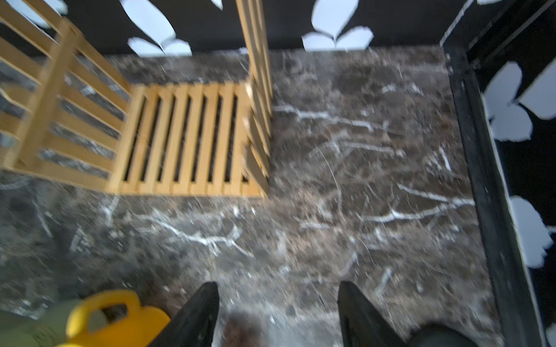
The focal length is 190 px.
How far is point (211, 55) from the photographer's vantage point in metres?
0.433

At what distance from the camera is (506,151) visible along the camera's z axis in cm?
36.0

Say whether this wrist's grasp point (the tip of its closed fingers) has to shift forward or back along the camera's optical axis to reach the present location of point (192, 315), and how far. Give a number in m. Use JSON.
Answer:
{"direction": "back", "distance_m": 0.025}

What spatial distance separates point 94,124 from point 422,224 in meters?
0.651

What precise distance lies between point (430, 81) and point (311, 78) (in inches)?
8.94

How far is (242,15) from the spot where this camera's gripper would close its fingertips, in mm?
204

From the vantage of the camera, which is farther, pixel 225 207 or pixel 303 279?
pixel 225 207

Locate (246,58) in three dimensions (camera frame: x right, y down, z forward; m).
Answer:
(-0.062, -0.242, 0.423)

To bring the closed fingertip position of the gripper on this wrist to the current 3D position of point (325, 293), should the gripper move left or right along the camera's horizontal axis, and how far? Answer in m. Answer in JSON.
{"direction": "right", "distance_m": 0.077}

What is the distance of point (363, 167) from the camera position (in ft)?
1.125

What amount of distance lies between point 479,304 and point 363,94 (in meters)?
0.358

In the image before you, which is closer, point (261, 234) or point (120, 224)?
point (261, 234)

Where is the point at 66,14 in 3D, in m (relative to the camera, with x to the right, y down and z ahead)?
(-0.412, -0.302, 0.383)

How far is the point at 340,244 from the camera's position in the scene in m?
0.314

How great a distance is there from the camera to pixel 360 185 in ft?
1.101

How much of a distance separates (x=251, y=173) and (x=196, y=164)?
0.190 metres

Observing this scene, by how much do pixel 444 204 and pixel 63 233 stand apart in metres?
0.666

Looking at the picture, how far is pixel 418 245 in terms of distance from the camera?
304mm

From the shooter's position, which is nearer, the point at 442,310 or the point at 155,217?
the point at 442,310

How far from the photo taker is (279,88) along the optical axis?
39.8cm

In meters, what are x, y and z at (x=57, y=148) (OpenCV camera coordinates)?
(-0.306, -0.040, 0.273)

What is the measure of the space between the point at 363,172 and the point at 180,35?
458 mm

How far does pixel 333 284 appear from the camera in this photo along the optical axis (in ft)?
0.987

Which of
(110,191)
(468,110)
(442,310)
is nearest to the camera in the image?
(442,310)

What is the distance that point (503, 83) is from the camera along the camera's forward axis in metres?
0.369

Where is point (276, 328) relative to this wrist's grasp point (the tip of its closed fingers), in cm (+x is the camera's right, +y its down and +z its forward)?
(0.1, 16.0, 19.7)

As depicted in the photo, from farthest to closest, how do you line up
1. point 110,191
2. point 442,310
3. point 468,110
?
point 468,110 → point 110,191 → point 442,310
